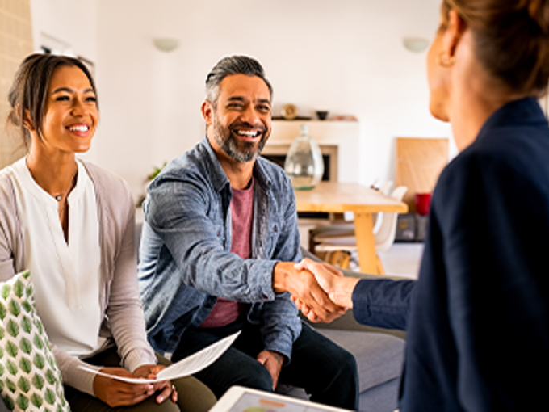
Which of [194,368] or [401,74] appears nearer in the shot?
[194,368]

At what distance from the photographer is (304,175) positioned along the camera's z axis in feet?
12.7

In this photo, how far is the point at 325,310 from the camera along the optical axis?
4.43 feet

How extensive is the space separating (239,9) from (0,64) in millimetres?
3243

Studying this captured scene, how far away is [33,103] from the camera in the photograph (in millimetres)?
1387

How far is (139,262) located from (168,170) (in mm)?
477

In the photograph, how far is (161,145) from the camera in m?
6.49

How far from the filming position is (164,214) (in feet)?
5.01

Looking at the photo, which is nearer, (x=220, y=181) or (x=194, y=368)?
(x=194, y=368)

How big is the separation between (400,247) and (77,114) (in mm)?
5252

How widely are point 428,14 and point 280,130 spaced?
2.23m

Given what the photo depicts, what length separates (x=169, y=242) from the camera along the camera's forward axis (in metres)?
1.52

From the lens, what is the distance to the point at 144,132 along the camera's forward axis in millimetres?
6423

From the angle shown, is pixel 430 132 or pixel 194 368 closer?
pixel 194 368

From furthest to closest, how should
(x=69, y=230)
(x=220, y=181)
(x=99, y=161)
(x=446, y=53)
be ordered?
(x=99, y=161) > (x=220, y=181) > (x=69, y=230) > (x=446, y=53)

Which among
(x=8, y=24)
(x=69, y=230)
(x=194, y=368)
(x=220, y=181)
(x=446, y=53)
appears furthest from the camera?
(x=8, y=24)

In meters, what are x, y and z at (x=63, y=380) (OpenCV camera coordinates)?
(-0.50, 0.41, 1.28)

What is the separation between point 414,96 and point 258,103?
519 centimetres

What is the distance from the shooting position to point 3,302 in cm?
107

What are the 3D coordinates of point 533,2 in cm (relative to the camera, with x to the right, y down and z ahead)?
(29, -23, 60)

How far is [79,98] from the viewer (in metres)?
1.45

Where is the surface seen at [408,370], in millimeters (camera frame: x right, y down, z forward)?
(158, 193, 639)

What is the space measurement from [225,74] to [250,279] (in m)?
0.72
